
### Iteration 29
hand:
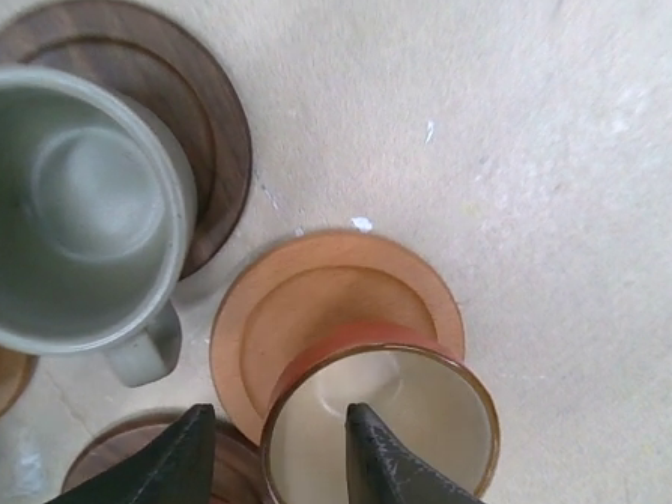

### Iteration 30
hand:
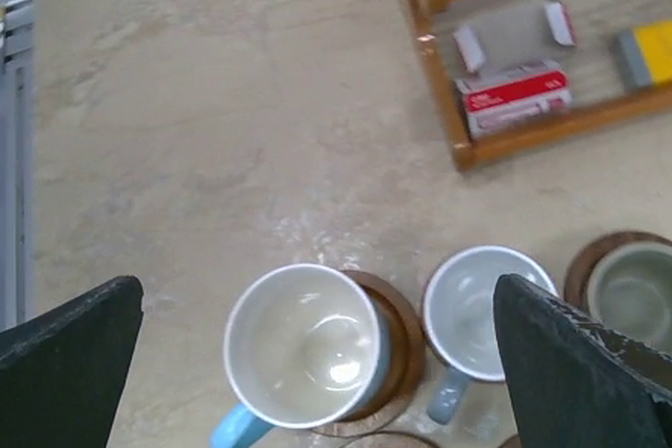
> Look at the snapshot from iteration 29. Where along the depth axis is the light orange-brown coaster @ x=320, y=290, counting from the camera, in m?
0.199
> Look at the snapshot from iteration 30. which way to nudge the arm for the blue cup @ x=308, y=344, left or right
left
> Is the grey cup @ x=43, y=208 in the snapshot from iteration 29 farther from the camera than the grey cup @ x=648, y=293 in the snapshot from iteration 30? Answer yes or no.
No.
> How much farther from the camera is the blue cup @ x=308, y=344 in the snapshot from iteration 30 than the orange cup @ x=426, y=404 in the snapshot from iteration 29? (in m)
0.195
